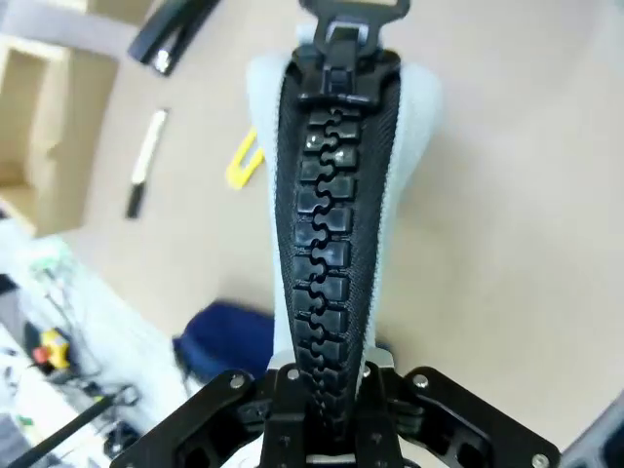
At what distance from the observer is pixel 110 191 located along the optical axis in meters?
0.398

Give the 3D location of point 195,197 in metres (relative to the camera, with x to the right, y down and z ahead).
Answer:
(-0.123, -0.047, 0.359)

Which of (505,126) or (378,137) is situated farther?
(505,126)

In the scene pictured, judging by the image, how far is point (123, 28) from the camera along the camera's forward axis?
34.2cm

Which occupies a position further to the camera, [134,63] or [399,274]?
[134,63]

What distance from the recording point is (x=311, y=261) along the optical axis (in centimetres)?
7.9

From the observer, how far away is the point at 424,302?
31.2 centimetres

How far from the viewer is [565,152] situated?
0.244 metres

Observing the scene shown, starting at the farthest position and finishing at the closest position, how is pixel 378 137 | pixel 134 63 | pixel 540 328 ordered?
pixel 134 63 > pixel 540 328 > pixel 378 137

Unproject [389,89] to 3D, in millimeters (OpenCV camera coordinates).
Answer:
(19, -39, 83)

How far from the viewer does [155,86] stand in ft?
1.131

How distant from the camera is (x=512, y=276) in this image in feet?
0.924

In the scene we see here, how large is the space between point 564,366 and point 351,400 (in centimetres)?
32.3

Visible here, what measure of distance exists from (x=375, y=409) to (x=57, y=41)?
2.035 feet

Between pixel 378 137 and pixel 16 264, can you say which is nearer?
pixel 378 137

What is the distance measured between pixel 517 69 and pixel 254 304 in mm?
340

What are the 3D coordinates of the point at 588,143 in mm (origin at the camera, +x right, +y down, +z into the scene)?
(241, -86, 234)

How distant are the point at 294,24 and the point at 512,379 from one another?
0.404 meters

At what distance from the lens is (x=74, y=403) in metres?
0.753

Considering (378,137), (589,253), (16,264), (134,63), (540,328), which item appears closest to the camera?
(378,137)

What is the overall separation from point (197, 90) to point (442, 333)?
34.3 cm

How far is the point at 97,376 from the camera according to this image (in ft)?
2.374

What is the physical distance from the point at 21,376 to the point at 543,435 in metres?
1.176
